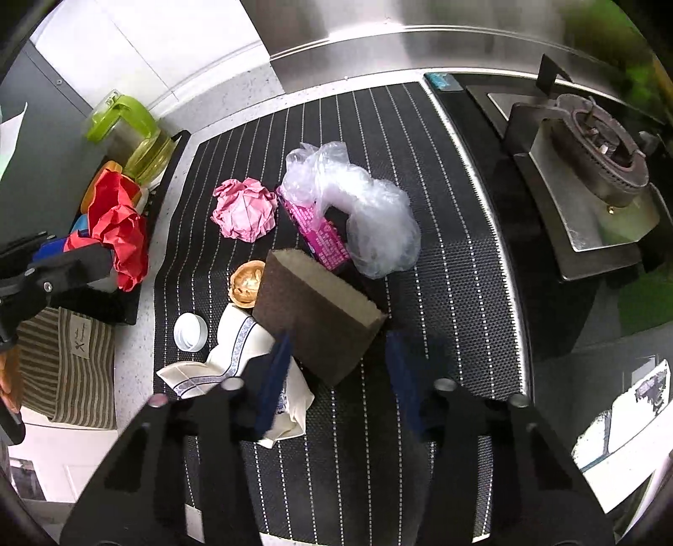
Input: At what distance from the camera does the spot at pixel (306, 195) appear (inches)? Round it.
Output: around 6 inches
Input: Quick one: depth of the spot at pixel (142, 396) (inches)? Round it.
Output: around 7 inches
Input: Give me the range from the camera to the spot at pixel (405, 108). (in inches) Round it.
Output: around 9 inches
